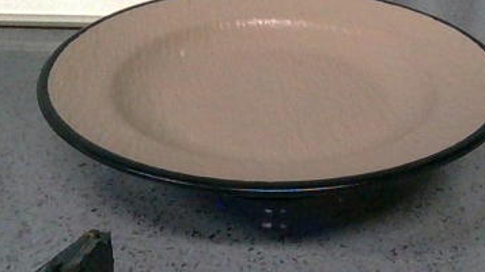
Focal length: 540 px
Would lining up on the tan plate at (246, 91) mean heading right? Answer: nope
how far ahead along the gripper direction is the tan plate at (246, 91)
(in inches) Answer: roughly 7.6 in
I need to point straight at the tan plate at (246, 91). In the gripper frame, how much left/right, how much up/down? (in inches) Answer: left by 1.0 in, down by 2.5 in
